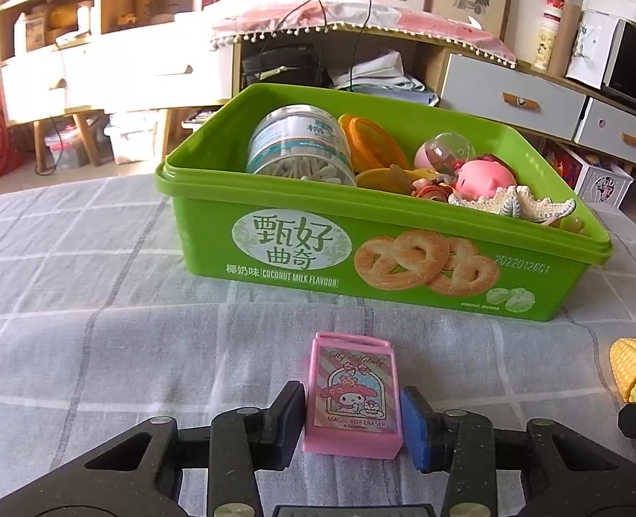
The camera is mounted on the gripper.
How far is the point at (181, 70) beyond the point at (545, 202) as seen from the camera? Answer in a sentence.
The extra depth of the point at (181, 70) over the point at (545, 202) is 0.747 metres.
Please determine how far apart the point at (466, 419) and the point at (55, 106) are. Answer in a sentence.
distance from the point at (466, 419) to the point at (55, 106) is roughly 1.284 metres
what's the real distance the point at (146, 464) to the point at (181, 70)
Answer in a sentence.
The distance separating the point at (146, 464) and the point at (181, 70) is roughly 1.073 metres.
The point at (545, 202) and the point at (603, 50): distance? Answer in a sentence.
The actual distance between the point at (545, 202) and the point at (603, 50) is close to 1.186 metres.
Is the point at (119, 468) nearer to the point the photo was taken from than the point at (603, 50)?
yes
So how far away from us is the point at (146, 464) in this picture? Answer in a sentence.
The point at (146, 464) appears at a camera distance of 0.069 metres.
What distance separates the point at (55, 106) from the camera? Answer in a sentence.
Measured from the camera, the point at (55, 106) is 0.936 metres away.
